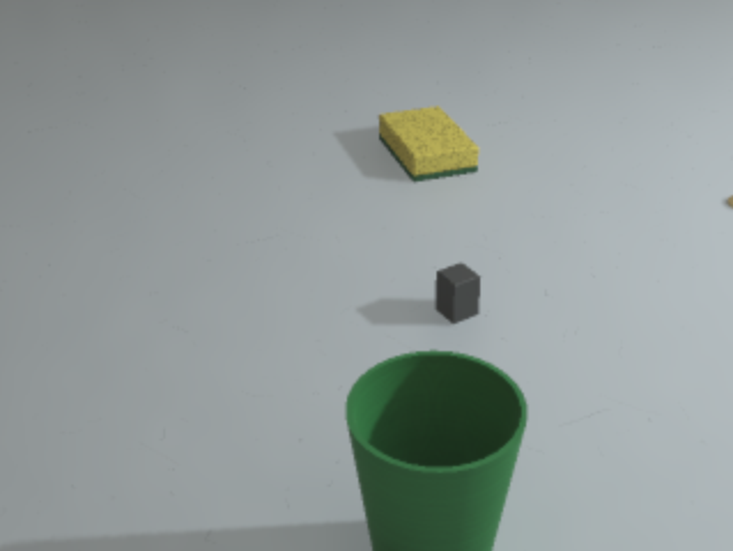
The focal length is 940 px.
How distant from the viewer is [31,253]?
761 millimetres

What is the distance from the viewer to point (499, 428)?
46.5 centimetres

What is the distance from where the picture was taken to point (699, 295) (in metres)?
0.697

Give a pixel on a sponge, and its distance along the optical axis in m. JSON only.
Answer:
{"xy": [428, 143], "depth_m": 0.861}

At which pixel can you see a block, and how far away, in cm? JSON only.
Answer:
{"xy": [458, 292], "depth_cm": 65.7}

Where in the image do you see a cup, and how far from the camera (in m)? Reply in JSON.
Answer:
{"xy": [430, 506], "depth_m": 0.419}

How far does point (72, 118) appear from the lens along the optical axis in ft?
3.213

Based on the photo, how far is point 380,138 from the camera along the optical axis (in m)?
0.926

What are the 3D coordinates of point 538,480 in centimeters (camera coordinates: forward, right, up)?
(54.2, 10.1, -12.0)

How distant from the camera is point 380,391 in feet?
1.539

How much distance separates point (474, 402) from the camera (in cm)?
47.6

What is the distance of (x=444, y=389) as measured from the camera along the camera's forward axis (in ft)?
1.575

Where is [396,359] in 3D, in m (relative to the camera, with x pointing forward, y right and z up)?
(0.469, 0.015, -0.042)
